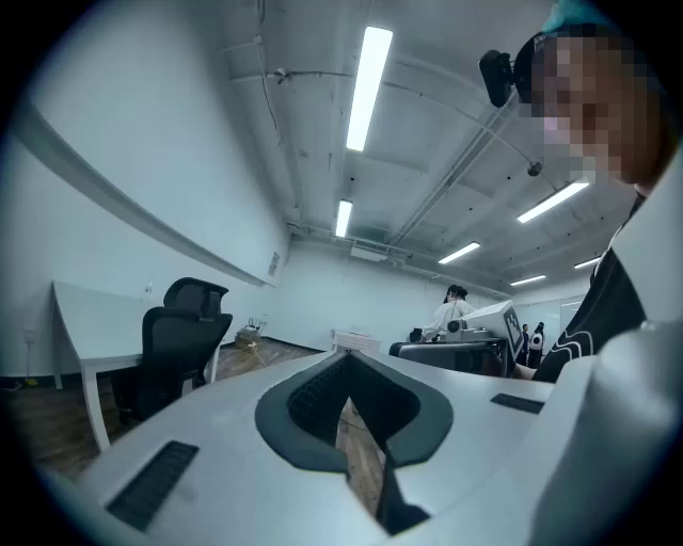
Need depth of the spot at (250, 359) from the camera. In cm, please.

225.8cm

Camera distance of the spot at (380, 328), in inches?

162.8in

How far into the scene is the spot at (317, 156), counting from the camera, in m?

2.135m

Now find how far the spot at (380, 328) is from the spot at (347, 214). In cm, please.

305.1cm

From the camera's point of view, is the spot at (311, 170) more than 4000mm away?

No

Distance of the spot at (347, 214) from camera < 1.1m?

No

